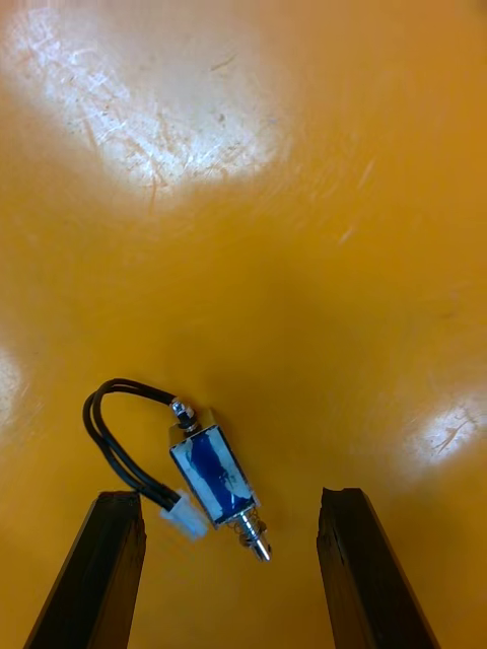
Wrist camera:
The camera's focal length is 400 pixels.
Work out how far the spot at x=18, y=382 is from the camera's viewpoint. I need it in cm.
Measured from the camera, the spot at x=18, y=382 is 12.1 cm away.

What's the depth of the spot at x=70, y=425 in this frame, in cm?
The range from the camera to the spot at x=70, y=425 is 12.5 cm.

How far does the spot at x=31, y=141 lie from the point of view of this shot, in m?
In camera coordinates, the spot at x=31, y=141 has a depth of 0.104 m.

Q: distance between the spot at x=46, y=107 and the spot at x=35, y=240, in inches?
The Euclidean distance from the spot at x=46, y=107 to the spot at x=35, y=240 measures 1.4 in.

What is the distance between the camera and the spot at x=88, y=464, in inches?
The distance between the lens and the spot at x=88, y=464 is 5.1 in.

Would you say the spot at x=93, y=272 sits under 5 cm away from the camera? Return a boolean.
False

